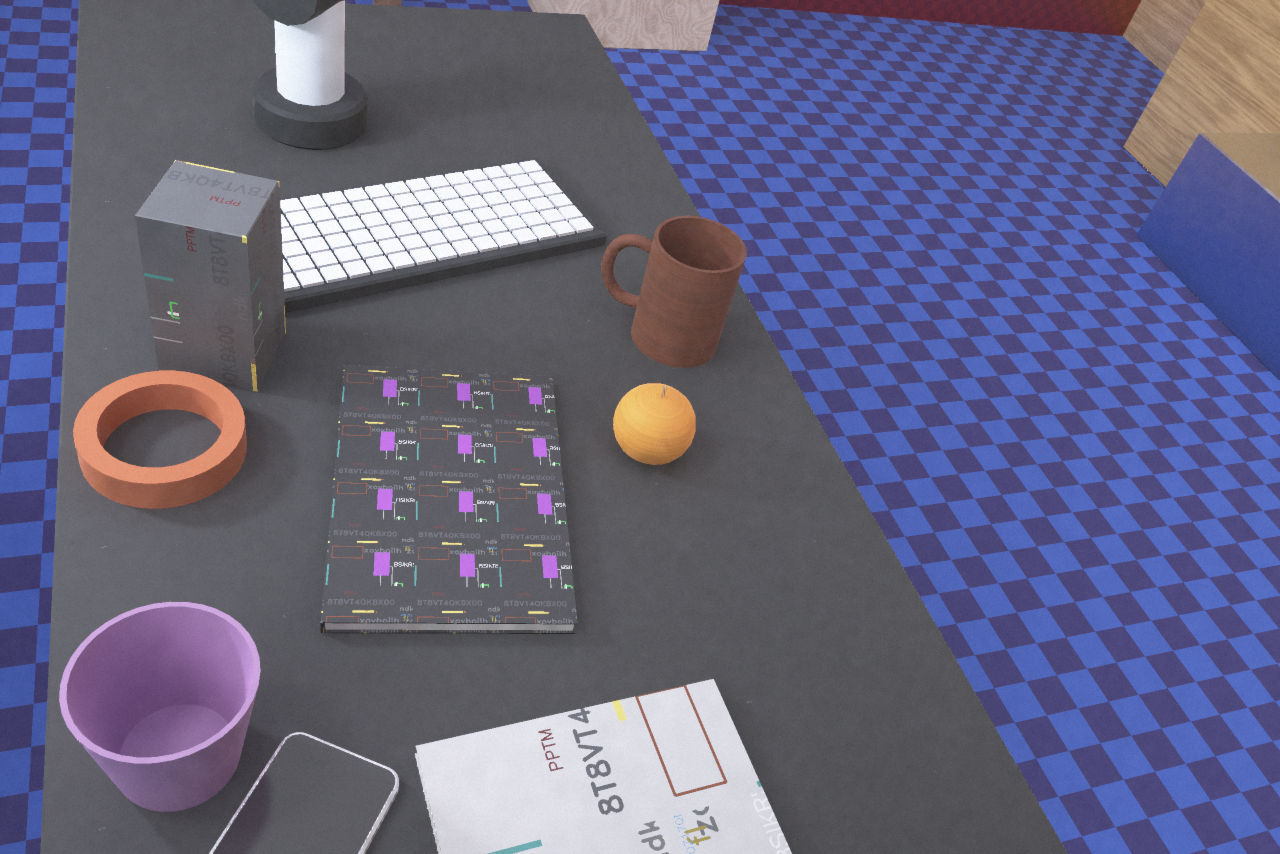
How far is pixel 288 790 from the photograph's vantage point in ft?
1.882

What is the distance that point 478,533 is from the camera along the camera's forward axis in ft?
2.341

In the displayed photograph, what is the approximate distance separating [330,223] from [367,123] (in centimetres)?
19.3

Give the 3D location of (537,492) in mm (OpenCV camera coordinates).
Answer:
(-70, 45, 748)

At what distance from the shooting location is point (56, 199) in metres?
2.005

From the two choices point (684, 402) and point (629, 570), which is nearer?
point (629, 570)

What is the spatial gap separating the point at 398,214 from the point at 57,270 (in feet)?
4.056

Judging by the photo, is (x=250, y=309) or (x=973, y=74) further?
(x=973, y=74)

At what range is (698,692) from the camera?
0.663 m

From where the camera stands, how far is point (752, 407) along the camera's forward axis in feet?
2.856

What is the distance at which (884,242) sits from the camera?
245.2 cm

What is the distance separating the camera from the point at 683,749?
634mm

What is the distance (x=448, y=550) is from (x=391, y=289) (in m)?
0.275

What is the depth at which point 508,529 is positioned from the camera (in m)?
0.721

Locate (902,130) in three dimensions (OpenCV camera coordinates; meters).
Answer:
(0.686, -0.775, 2.855)

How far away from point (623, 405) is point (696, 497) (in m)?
0.085

